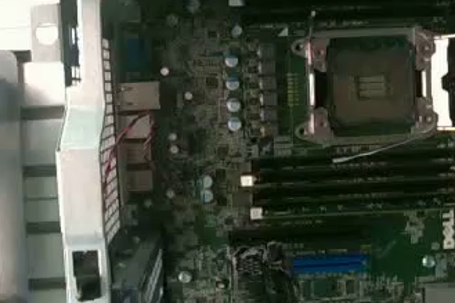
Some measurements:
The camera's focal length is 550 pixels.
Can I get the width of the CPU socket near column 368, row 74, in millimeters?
82 millimeters
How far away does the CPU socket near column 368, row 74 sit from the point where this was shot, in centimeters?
36.1 centimeters
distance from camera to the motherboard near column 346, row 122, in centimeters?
36.1 centimeters
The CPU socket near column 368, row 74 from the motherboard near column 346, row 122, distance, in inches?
1.4 inches
